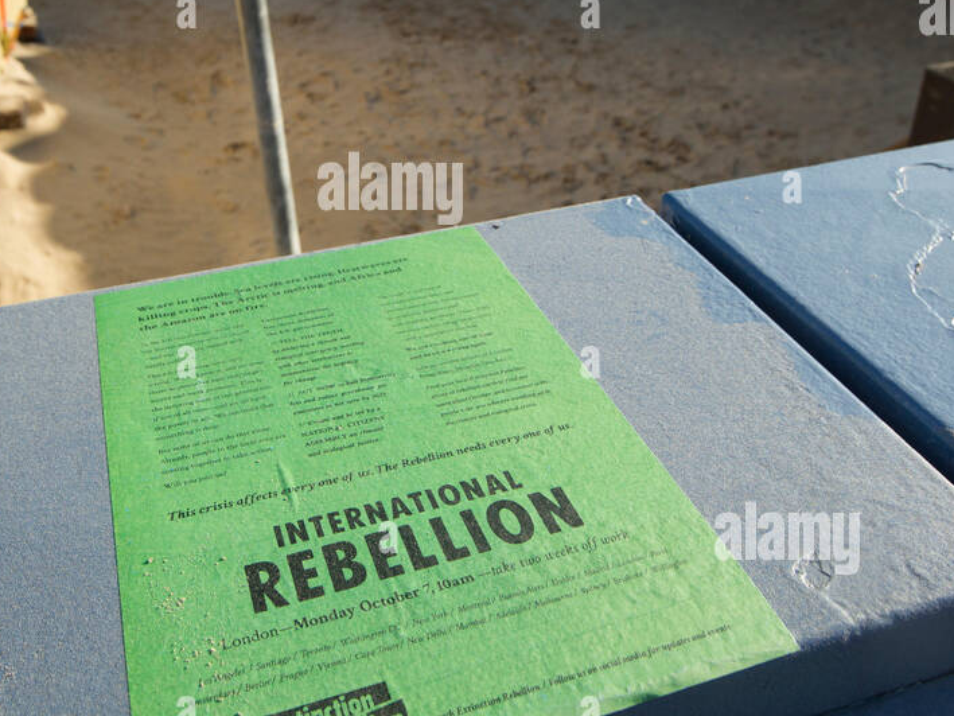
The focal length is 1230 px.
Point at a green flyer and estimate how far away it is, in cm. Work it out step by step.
Position in the image: (382, 534)
Endpoints: (113, 490), (758, 591)
Apparent size = √((758 − 113)² + (591 − 490)²) = 653 px
Actual size ≈ 21.5 cm
Depth = focal length × actual size ÷ apparent size = 1230 × 21.5 ÷ 653 = 40.5 cm
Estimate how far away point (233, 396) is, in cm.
43.2
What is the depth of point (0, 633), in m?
0.392
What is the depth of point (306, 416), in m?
0.427
